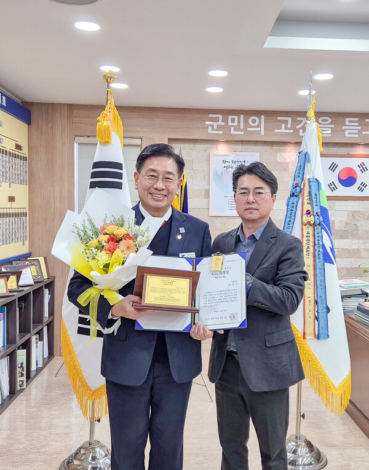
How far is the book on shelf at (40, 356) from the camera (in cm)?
431.6
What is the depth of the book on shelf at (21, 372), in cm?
379.7
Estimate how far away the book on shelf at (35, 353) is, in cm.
415.2
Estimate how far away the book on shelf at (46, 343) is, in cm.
450.0
